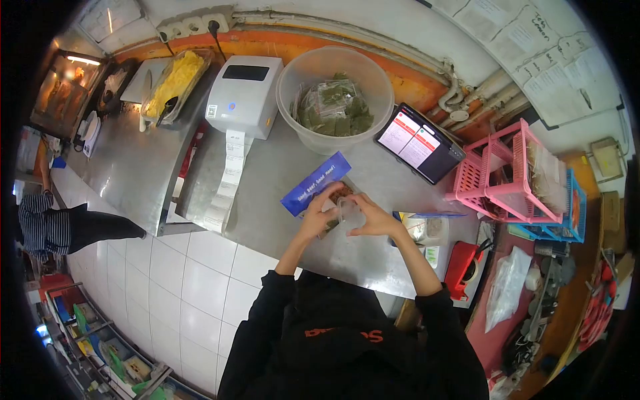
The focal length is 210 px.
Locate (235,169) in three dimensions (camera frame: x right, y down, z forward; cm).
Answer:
(-28.1, -11.0, 57.4)

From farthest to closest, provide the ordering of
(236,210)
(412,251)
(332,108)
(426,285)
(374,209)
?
1. (236,210)
2. (332,108)
3. (374,209)
4. (412,251)
5. (426,285)

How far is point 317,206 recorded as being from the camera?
42.5 centimetres

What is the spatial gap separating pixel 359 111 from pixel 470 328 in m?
0.901

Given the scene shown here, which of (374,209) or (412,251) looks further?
(374,209)

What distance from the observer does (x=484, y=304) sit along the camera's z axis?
56.5cm

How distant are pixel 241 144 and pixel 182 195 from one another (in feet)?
0.934

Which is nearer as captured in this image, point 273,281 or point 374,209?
point 273,281

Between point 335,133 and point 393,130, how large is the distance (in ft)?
0.609

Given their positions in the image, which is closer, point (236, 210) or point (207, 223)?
point (207, 223)

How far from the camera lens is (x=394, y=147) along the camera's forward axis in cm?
59.5

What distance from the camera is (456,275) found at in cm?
59.6

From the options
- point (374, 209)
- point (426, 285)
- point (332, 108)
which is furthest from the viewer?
point (332, 108)

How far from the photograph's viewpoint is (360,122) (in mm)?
521

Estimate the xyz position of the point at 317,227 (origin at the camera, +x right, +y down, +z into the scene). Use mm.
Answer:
(-20, 43, 415)

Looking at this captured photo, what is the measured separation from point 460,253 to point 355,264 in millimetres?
398

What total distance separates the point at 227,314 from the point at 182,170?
1173 mm

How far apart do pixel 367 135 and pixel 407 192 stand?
305 mm

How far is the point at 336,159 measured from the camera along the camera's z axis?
1.485 ft

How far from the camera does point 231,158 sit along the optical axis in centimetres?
56.2

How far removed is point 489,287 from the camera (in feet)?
1.881

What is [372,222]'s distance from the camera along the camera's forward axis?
439 mm

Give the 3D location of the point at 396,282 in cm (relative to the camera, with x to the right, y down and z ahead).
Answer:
(22.0, 24.3, 59.5)
